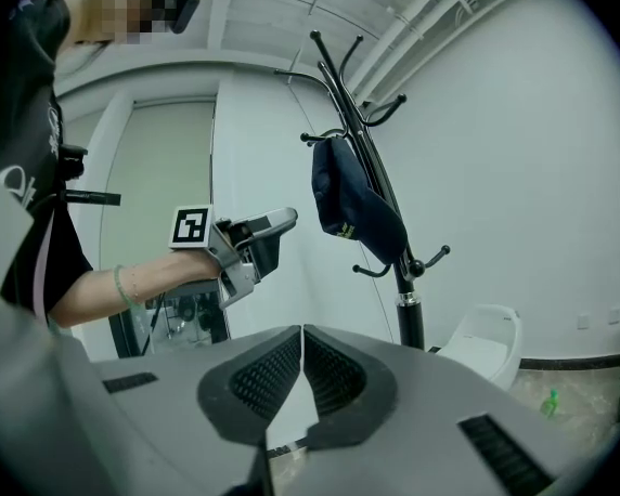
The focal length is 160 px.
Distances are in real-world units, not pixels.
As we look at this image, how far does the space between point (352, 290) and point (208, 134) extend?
4.902 ft

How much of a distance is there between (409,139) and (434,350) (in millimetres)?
1967

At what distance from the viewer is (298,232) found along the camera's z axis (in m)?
0.88

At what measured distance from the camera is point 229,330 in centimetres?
64.1

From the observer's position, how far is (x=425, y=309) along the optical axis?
4.068 feet

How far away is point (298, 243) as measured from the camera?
0.87 meters

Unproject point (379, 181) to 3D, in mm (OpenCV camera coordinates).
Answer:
(146, -138, 315)

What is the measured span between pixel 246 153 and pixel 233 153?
0.248ft

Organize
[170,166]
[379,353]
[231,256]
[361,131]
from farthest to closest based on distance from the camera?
[170,166], [361,131], [231,256], [379,353]

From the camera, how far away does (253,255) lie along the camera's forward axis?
25.9 cm

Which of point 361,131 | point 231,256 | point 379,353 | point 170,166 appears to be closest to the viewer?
point 379,353

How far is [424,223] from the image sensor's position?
1.30 m

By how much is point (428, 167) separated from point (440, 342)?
5.233ft

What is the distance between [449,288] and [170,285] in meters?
1.72

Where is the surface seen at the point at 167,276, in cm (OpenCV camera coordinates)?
(-20.0, 4.1, 18.2)

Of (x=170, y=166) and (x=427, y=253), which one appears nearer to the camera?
(x=170, y=166)

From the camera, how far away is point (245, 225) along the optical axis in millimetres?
231

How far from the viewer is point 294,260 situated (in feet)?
2.76

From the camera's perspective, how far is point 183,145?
0.85 metres

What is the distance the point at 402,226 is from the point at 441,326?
160.9 cm

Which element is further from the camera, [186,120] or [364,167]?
[186,120]

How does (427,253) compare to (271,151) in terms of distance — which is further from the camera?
(427,253)

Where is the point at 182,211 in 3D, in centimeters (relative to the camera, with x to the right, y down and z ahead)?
(-18.1, -5.2, 19.3)
